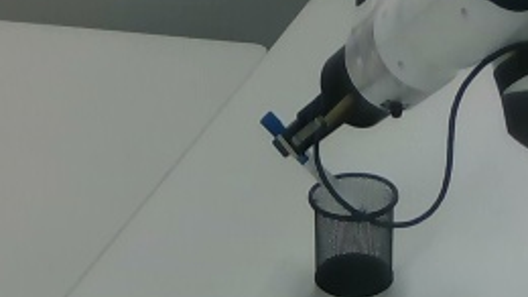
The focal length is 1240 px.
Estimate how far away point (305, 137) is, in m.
1.126
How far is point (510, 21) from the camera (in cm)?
93.0
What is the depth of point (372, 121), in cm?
110.3
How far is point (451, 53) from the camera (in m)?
0.970
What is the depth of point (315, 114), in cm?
112.2
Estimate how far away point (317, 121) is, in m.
1.126
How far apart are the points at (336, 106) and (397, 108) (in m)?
0.068
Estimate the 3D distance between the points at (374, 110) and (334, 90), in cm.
4.1
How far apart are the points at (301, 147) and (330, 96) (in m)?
0.055
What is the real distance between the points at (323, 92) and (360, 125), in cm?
4.4
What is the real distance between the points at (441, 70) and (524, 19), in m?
0.088
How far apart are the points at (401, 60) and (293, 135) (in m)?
0.151
